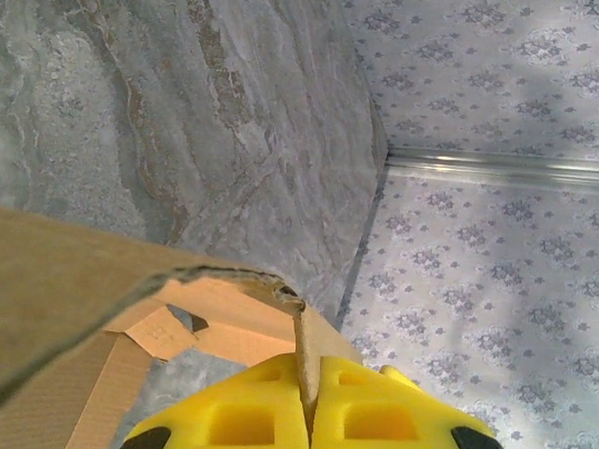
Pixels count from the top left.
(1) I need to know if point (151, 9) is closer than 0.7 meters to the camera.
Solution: yes
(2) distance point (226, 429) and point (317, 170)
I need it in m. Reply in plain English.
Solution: Straight-line distance, point (226, 429) to point (317, 170): 0.491 meters.
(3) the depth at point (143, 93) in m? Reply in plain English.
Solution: Measured from the camera, point (143, 93) is 0.301 meters away.
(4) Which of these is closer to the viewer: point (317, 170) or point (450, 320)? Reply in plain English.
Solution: Point (317, 170) and point (450, 320) differ in depth, and the closer of them is point (317, 170).
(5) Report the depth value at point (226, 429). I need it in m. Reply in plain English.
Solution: Point (226, 429) is at a depth of 0.072 meters.
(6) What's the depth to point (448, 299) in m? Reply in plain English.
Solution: Point (448, 299) lies at roughly 0.721 meters from the camera.
